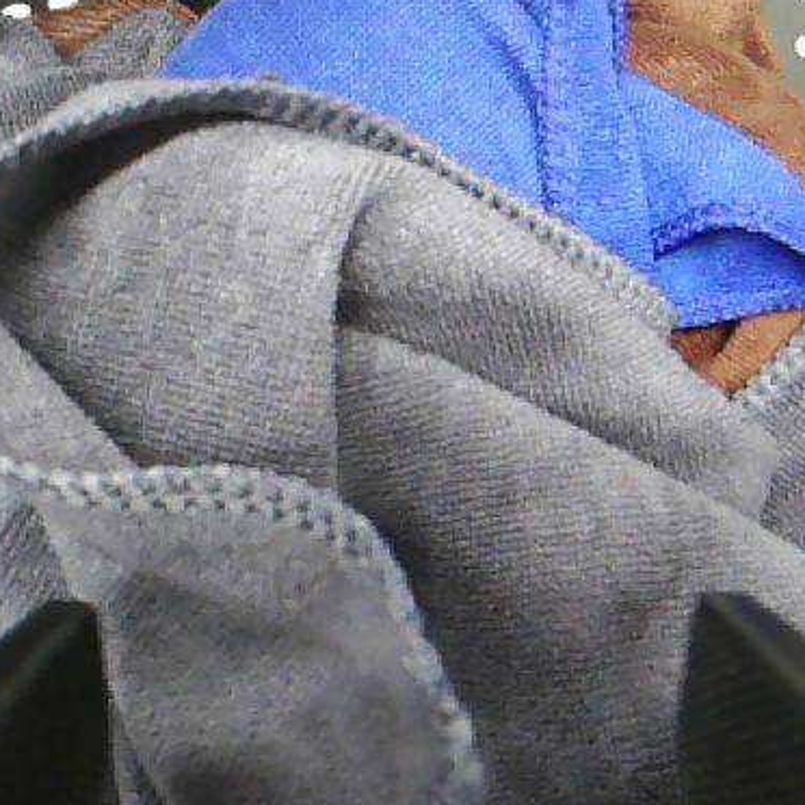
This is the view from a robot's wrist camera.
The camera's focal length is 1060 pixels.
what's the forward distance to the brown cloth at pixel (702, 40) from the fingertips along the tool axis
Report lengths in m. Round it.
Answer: 0.16 meters
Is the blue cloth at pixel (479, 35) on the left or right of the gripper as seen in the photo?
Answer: right
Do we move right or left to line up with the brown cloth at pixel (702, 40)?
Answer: right
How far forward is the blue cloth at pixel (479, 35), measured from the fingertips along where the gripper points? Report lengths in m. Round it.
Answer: 0.11 meters
